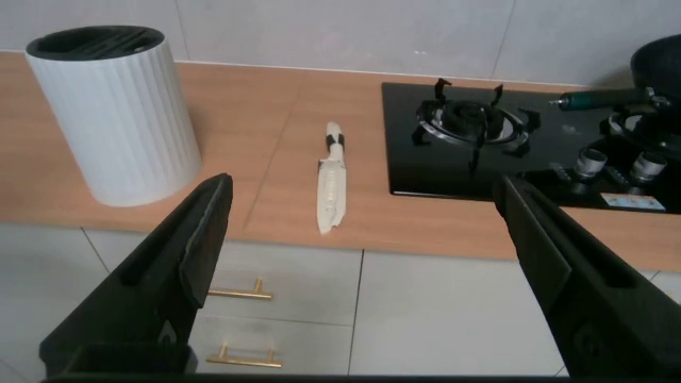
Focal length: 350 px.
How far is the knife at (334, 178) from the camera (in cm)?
50.6
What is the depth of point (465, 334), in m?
0.623
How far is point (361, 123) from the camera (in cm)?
67.1
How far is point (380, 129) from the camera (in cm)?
65.6
